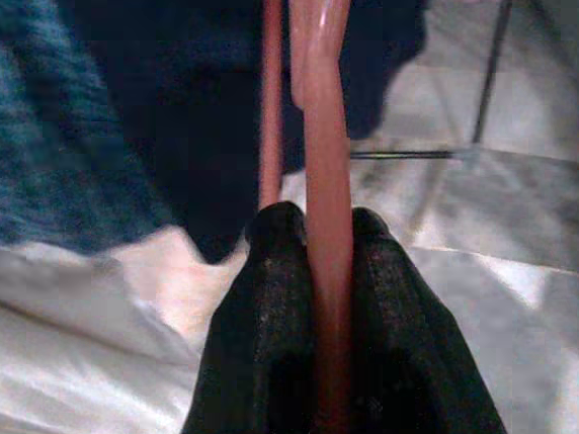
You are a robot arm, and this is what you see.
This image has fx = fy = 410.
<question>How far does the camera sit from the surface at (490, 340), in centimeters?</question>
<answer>about 72.3 cm</answer>
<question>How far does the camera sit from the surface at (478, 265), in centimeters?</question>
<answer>about 80.3 cm</answer>
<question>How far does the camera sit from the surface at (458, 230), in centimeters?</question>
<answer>about 84.6 cm</answer>
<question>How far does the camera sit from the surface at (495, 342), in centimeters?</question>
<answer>about 72.0 cm</answer>
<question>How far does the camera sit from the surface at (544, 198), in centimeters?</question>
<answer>about 87.4 cm</answer>
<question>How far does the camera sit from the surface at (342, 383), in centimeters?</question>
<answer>about 6.2 cm</answer>
